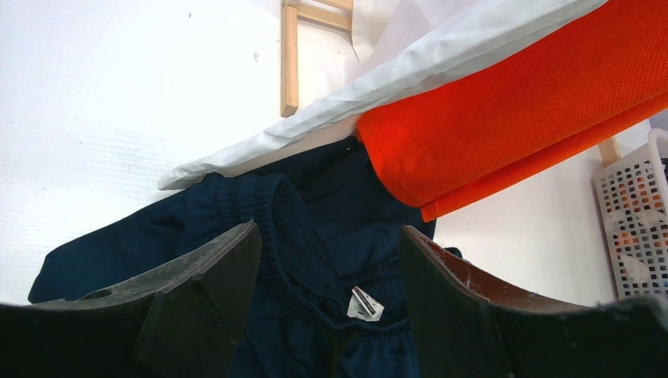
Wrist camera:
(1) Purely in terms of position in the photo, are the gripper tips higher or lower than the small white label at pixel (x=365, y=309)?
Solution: higher
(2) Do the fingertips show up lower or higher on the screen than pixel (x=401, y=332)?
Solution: higher
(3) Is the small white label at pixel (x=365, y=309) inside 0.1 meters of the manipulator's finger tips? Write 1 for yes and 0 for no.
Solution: 0
